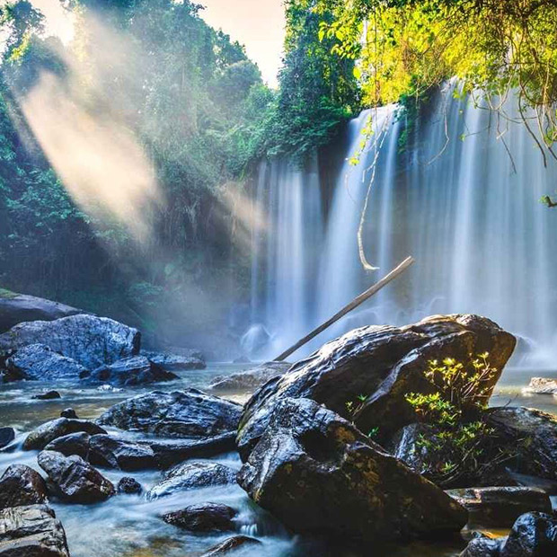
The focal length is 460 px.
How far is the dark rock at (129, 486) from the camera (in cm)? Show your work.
Endpoints: (116, 487), (142, 487)
Physical size ≈ 22.4 cm
Size in the image = 142 - 116 = 26 px
Depth = focal length × physical size / size in the image = 460 × 22.4 / 26 = 396.3 cm
